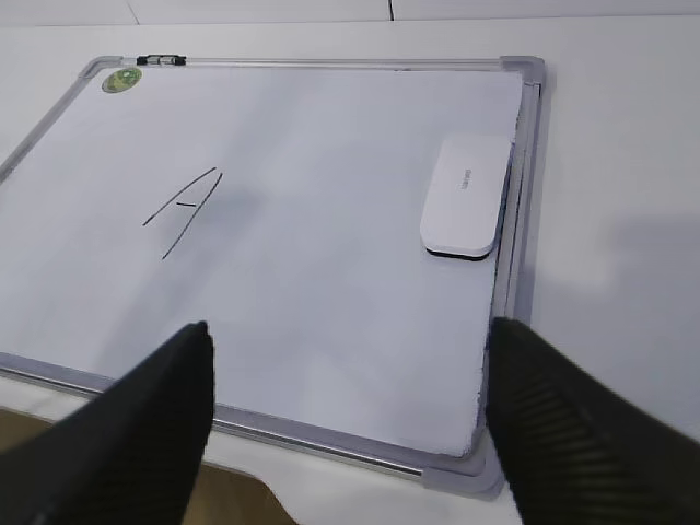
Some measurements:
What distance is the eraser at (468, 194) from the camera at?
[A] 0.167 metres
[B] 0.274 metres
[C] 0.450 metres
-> [C] 0.450 metres
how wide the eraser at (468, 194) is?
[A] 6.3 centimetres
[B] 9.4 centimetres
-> [A] 6.3 centimetres
